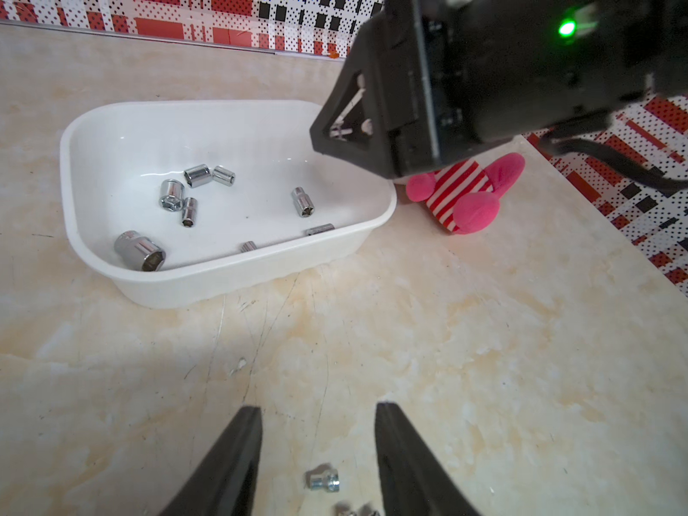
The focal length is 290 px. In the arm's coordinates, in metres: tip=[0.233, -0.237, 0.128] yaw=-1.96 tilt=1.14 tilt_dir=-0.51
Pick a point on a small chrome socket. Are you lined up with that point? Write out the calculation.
Small chrome socket: at (324, 480)
Where the gripper would land if lowered vertically: (268, 456)
Error right in the picture ≈ 0.036 m
Error up in the picture ≈ -0.011 m
Picture right, in the arm's axes = (cos(yaw), sin(yaw)) = (cos(-1.96), sin(-1.96)) = (-0.379, -0.925)
Picture up, in the arm's axes = (-sin(yaw), cos(yaw)) = (0.925, -0.379)
Move = error right × picture right + error up × picture up = 0.036 × (-0.379, -0.925) + (-0.011) × (0.925, -0.379) = (-0.024, -0.029) m
Target = tip + move = (0.233, -0.237) + (-0.024, -0.029) = (0.209, -0.266) m
Distance to move = √((-0.024)² + (-0.029)²) = 0.038 m
Lined up (within 0.02 m)? 0.038 ≥ 0.02, so no
